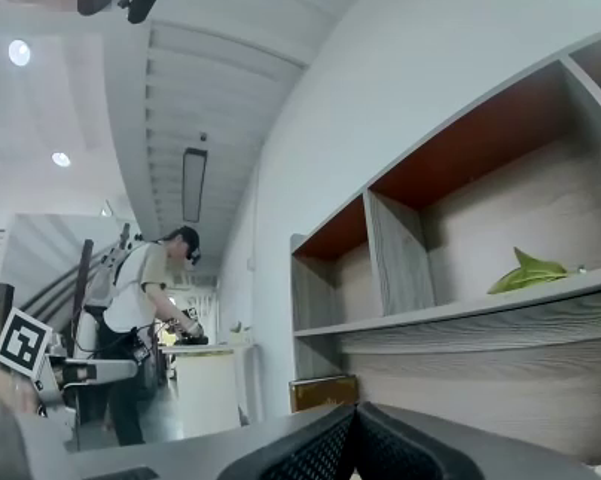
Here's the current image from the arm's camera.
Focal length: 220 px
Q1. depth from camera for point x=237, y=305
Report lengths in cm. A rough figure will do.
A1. roughly 216 centimeters

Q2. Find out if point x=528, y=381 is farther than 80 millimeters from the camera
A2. yes

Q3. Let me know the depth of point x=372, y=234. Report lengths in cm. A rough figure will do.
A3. roughly 31 centimeters

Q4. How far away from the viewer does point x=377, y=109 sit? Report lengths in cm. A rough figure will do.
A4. roughly 61 centimeters

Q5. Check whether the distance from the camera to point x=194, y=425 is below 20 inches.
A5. no

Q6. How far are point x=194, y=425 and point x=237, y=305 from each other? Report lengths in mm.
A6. roughly 1387 millimeters

